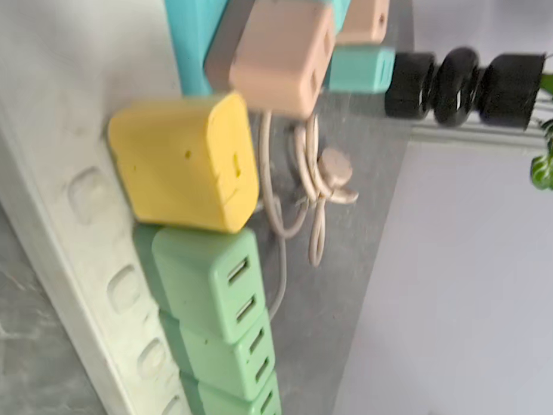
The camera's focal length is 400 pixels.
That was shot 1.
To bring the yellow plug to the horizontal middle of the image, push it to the right.
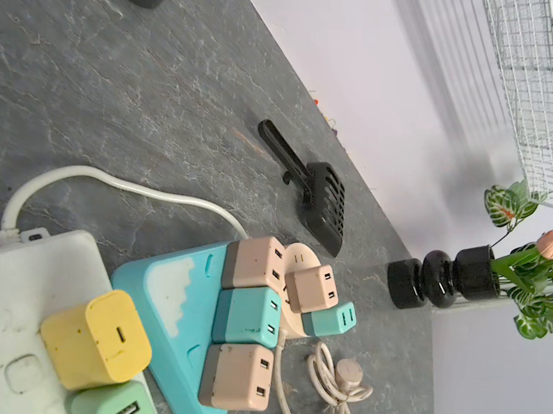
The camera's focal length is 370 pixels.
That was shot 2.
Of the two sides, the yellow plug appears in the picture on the left.
